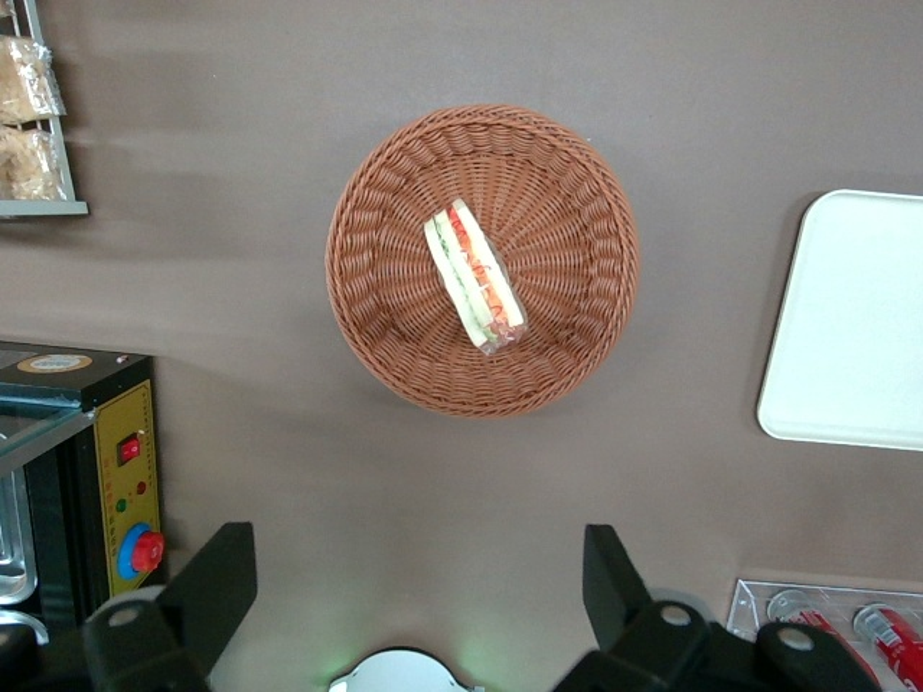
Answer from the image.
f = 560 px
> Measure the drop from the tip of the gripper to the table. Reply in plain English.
The fingertips are 439 mm off the table.
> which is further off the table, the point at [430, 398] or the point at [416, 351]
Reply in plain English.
The one that's higher is the point at [430, 398].
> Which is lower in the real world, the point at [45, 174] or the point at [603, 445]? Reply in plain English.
The one that's lower is the point at [603, 445].
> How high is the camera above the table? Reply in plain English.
The camera is 583 mm above the table.
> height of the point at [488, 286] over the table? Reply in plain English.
Relative to the table, the height of the point at [488, 286] is 107 mm.
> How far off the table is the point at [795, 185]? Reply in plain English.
Measured up from the table, the point at [795, 185] is at 0 mm.
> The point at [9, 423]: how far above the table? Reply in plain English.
The point at [9, 423] is 127 mm above the table.
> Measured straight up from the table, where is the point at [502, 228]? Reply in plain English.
Measured up from the table, the point at [502, 228] is at 23 mm.
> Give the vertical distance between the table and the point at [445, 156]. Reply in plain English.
Measured up from the table, the point at [445, 156] is at 17 mm.
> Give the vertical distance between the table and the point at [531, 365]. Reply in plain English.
Measured up from the table, the point at [531, 365] is at 23 mm.
